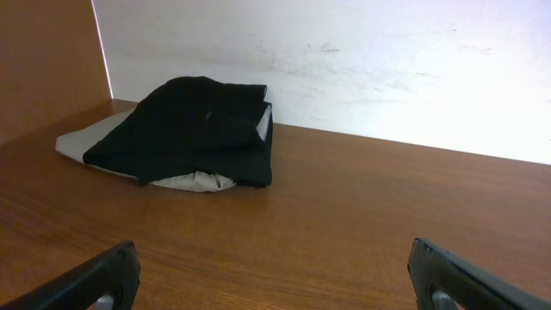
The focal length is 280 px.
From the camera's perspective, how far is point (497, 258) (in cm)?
33.4

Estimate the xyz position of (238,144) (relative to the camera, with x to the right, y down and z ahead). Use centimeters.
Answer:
(-5.9, -1.8, 42.9)

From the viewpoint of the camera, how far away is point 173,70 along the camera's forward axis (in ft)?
2.095

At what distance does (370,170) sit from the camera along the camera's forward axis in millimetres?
494

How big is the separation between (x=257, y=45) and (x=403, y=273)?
480 mm

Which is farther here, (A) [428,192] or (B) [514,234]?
(A) [428,192]

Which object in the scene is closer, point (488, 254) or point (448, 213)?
point (488, 254)

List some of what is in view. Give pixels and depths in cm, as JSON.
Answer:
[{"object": "wall", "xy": [387, 69], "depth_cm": 54.2}]

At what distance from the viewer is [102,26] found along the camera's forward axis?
2.057 feet

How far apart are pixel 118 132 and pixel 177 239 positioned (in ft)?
0.784

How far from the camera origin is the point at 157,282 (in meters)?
0.276

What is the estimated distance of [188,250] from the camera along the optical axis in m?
0.314

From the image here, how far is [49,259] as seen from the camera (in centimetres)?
29.0

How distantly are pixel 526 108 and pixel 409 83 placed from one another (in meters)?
0.220

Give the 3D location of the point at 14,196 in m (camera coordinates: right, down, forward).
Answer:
(-0.350, 0.054, 0.369)

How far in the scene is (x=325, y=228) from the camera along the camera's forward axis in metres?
0.360

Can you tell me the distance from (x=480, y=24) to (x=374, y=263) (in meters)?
0.454

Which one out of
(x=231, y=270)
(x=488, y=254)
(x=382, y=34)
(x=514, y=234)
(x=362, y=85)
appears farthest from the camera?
(x=362, y=85)
